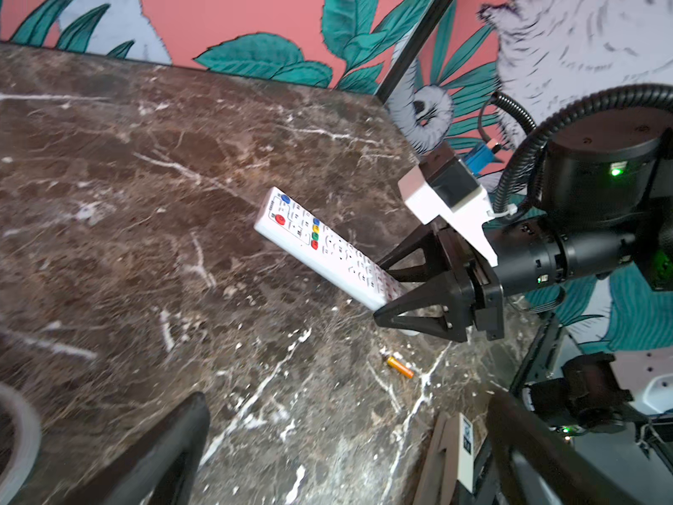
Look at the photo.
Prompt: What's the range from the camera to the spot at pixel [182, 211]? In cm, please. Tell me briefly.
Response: 35.4 cm or so.

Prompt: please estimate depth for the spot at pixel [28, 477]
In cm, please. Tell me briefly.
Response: About 20.7 cm from the camera.

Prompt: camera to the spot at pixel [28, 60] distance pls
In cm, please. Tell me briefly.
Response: Depth: 34.8 cm.

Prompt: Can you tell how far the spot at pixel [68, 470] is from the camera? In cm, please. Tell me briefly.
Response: 21.6 cm or so.

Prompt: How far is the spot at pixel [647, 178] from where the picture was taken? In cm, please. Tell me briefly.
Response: Somewhere near 16.7 cm.

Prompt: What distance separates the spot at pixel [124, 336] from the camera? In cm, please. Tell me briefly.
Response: 26.9 cm or so.

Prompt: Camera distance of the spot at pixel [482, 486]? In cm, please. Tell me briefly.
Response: The depth is 36.9 cm.

